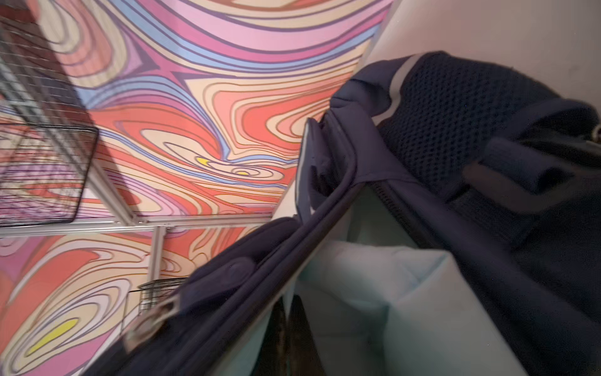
camera to the surface at <310, 123> distance pls
Report lengths in centimeters. -> About 16.7 cm
Depth check: is the surface at <267, 157> in front of the surface at <141, 118> from the camera's point of view? Write 1 for yes and 0 for no. -> 0
Can you see whether the surface at <133, 264> or the surface at <259, 157> is farther from the camera? -> The surface at <133, 264>
how far away is the surface at <100, 264> from the camera in this shot
Report lengths in centimeters. -> About 63.0 cm
the depth at the surface at <126, 81>? Report lengths in centimeters. -> About 32.8 cm
distance from the surface at <259, 157> to the surface at <267, 157>? Report lengths in centimeters. -> About 1.9 cm
